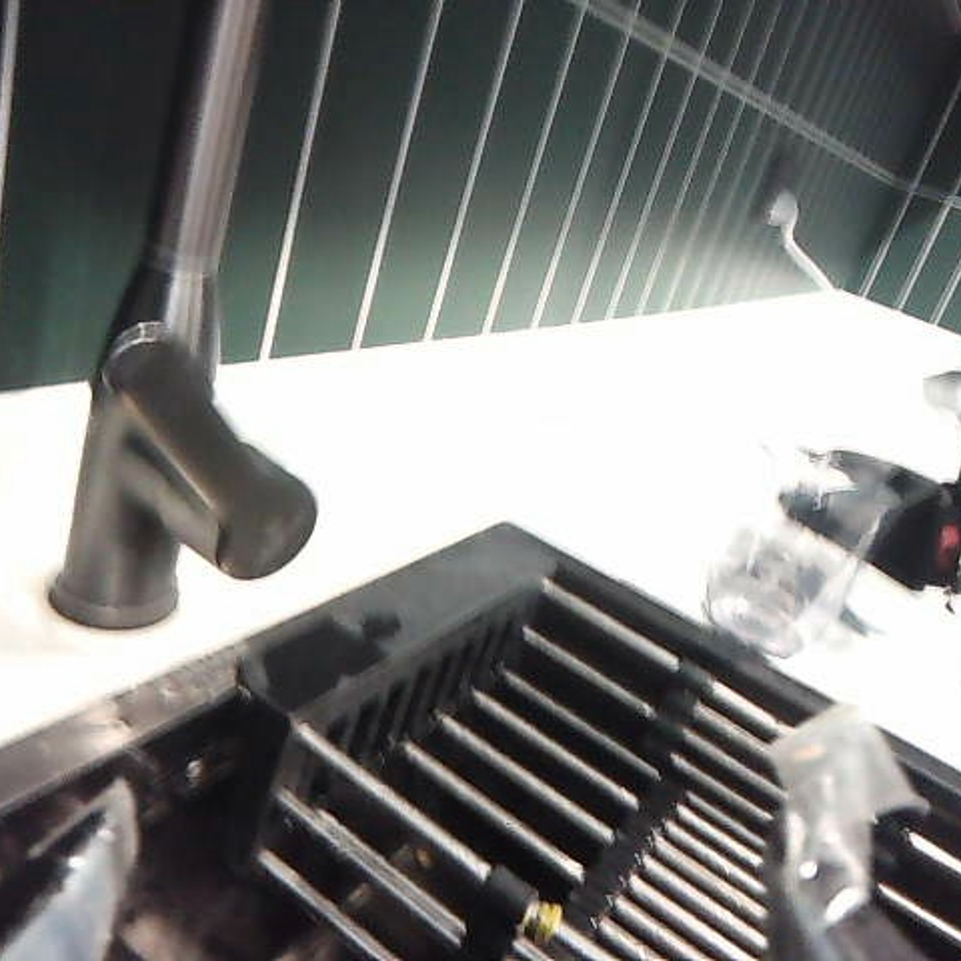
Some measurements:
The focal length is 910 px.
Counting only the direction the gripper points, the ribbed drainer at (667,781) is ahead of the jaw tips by 274 millimetres.
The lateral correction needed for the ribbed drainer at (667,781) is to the right.
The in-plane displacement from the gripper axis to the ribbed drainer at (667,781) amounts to 81 millimetres to the right and 285 millimetres down.
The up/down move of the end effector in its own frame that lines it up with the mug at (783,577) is 205 millimetres down.
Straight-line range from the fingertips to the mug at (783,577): 426 millimetres.
